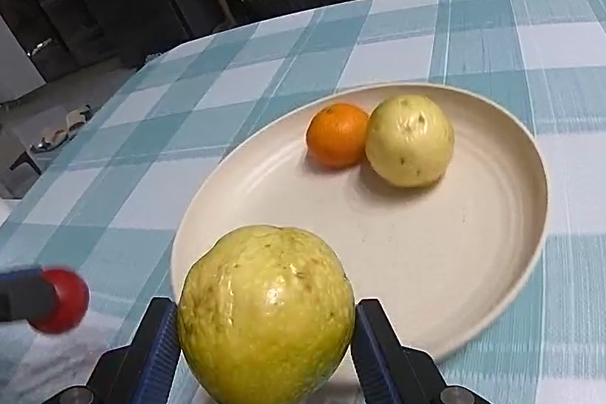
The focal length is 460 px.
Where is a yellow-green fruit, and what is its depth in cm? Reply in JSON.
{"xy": [265, 308], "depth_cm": 10.3}
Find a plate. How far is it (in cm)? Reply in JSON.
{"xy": [451, 251], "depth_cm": 20.0}
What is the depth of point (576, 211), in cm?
18.5
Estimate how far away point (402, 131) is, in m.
0.210
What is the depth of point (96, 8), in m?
2.051
